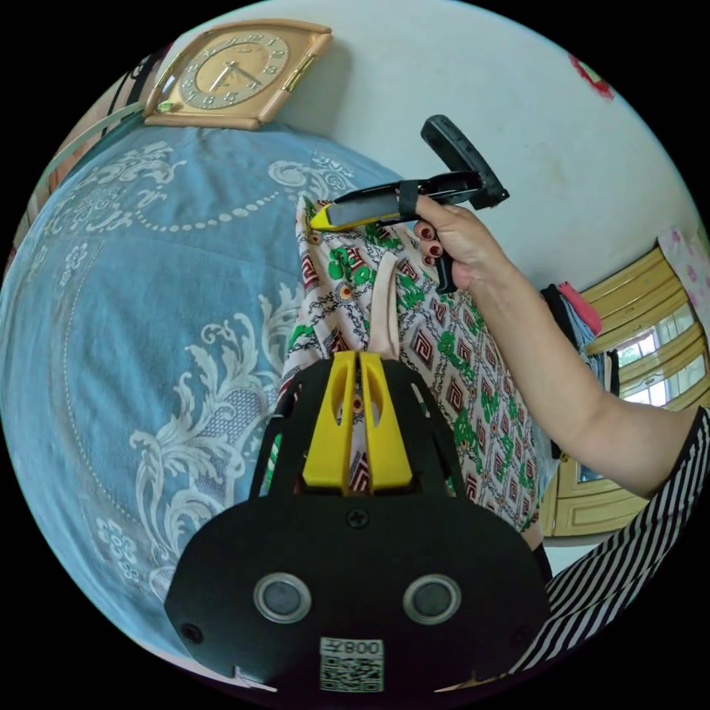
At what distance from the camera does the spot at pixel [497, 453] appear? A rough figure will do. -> ~321 mm
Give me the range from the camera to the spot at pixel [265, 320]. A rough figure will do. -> ~187 mm
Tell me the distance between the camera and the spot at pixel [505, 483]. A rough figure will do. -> ~310 mm
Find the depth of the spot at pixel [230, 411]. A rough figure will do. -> ~146 mm
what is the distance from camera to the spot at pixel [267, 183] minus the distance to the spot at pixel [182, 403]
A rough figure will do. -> ~117 mm
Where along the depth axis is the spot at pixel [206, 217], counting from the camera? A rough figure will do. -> ~178 mm
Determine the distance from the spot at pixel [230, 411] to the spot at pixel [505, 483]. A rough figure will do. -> ~479 mm
